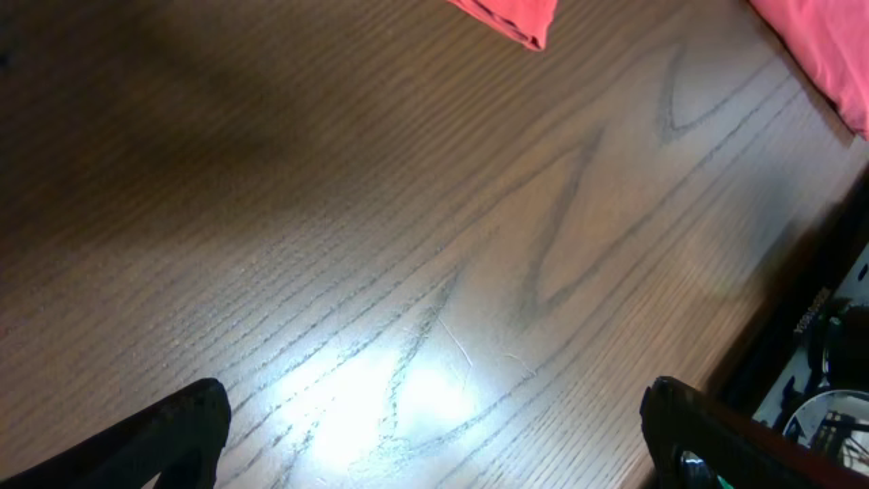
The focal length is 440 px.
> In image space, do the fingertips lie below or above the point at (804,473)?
above
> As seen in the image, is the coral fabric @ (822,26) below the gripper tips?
no
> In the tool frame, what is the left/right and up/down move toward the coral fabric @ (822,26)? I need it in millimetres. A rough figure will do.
right 266 and up 75
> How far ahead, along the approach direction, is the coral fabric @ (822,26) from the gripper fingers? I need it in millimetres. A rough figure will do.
267
